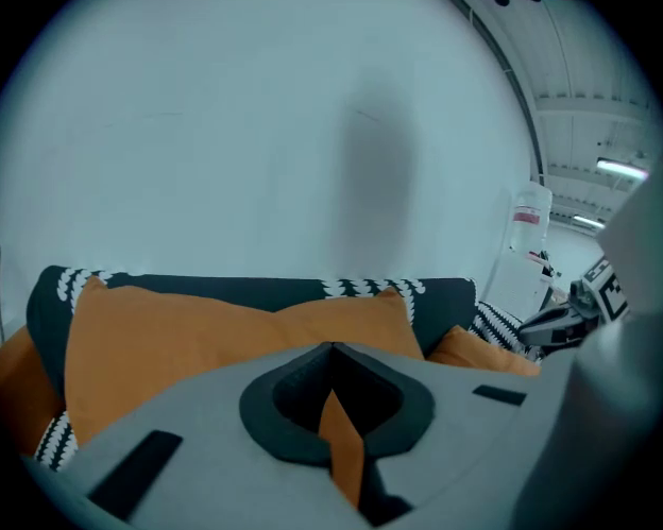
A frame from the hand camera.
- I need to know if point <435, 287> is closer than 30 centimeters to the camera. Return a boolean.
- False
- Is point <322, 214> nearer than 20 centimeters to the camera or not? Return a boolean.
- False
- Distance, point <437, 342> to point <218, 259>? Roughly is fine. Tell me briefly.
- About 65 centimeters.
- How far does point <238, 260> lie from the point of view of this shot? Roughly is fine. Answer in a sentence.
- Point <238, 260> sits about 27 centimeters away.
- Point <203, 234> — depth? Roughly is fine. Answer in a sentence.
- The camera is 23 centimeters from point <203, 234>.
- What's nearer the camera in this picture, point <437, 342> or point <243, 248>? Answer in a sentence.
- The nearer one is point <243, 248>.
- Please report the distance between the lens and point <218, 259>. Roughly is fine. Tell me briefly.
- Estimated at 26 centimeters.
